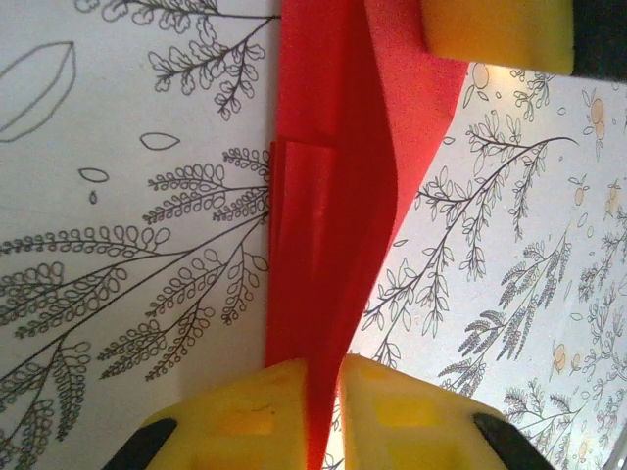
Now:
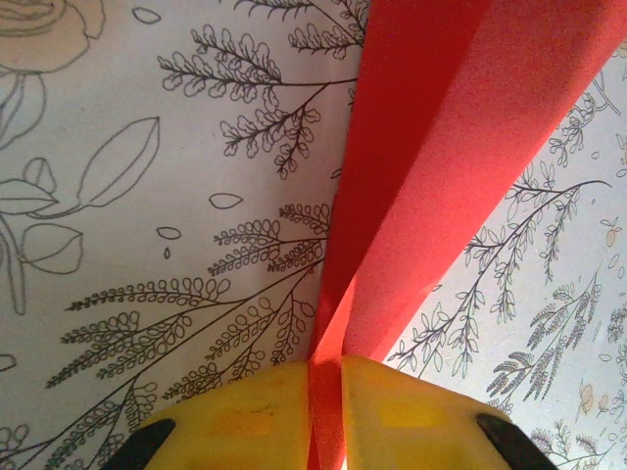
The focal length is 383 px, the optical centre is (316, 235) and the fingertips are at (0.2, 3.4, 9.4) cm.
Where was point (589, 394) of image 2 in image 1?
[561, 352]
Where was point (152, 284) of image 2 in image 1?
[77, 232]
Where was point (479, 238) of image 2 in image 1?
[445, 192]
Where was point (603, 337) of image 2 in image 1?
[575, 296]
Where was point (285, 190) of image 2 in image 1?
[229, 132]
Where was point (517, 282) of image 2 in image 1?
[486, 239]
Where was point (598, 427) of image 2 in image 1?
[571, 385]
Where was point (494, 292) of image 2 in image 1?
[463, 248]
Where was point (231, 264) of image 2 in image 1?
[170, 212]
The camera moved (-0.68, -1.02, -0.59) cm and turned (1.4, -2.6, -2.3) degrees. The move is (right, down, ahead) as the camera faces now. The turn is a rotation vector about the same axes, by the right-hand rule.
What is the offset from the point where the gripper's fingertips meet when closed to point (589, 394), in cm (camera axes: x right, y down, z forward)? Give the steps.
Match in image 1: (561, 352)
Lens distortion: small, but the shift is too small to rely on once the turn is undone
Estimated depth ≈ 17.8 cm
Right of the camera ≈ 12.8 cm
Down from the camera ≈ 7.5 cm
Offset = (right, down, depth) - fingertips = (12.8, 7.5, 17.8) - (0.2, 3.4, 9.4) = (12.6, 4.1, 8.4) cm
If I closed now, would that point be between the fingertips? no
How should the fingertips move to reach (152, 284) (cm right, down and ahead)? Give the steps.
Match in image 1: (77, 232)
Lens distortion: small
Corrected for the turn = (77, 232) rotated by (-1.4, 2.6, 2.3) degrees = (101, 232)
Parallax in y = 232 - 284 = -52 px
Pixels from centre = 232 - 235 = -3 px
Depth = (focal length * move down - pixels from centre * move ahead) / parallax = (383 * (-1.02) - (-3) * (-0.59)) / (-52) = (-390.66 - 1.77) / (-52) = -392.43 / (-52) = 7.5 cm
Right of the camera = (x - centre x) * depth / focal length = (152 - 316) * 7.5 / 383 = -3.2 cm
Down from the camera = (y - centre y) * depth / focal length = (284 - 235) * 7.5 / 383 = 1.0 cm
Offset = (right, down, depth) - fingertips = (-3.2, 1.0, 7.5) - (0.2, 3.4, 9.4) = (-3.4, -2.4, -1.9) cm
If I closed now, would that point be between the fingertips? no
